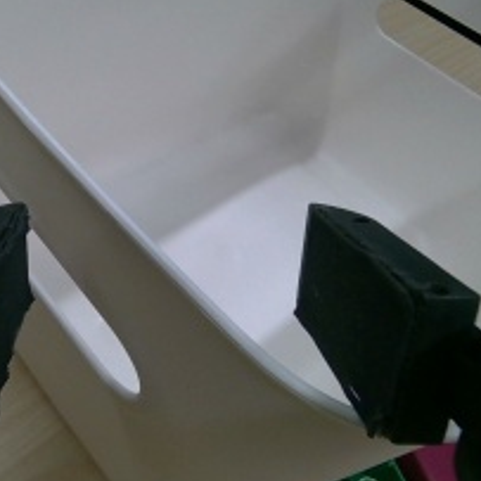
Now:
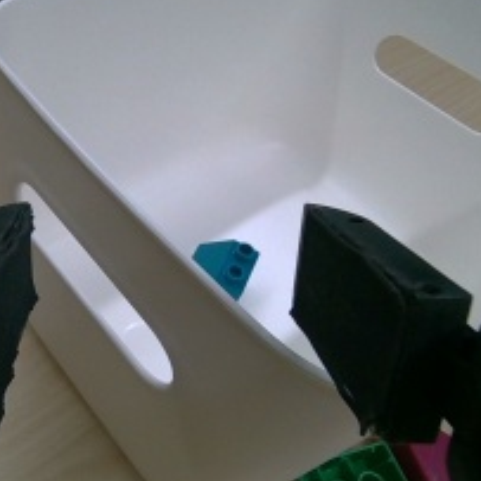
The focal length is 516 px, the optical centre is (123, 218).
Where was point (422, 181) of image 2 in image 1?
[425, 155]
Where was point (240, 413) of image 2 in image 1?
[222, 438]
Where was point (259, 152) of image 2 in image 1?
[249, 124]
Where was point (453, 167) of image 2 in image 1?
[460, 139]
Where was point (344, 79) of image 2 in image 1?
[342, 43]
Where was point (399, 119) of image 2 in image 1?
[401, 87]
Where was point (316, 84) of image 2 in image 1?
[311, 48]
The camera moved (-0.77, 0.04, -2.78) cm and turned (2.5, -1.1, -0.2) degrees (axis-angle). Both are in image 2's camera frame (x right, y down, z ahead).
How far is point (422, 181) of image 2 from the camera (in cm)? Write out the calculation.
Same point in image 1: (425, 155)
Lens distortion: small
Corrected for the turn = (425, 155) rotated by (-2.5, 1.1, 0.2) degrees = (437, 178)
Shift in x = 437 - 422 = 15 px
Pixels from centre = 437 - 123 = 314 px
Depth = (focal length * move right - pixels from centre * move ahead) / shift = (516 * (-0.77) - 314 * (-2.78)) / 15 = (-397.32 - (-872.92)) / 15 = 475.6 / 15 = 31.7 cm
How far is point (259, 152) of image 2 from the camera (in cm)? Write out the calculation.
Same point in image 1: (249, 124)
Lens distortion: small
Corrected for the turn = (249, 124) rotated by (-2.5, 1.1, 0.2) degrees = (259, 147)
Shift in y = 147 - 152 = -5 px, too small to triangulate
Estimated depth ~ 37.0 cm
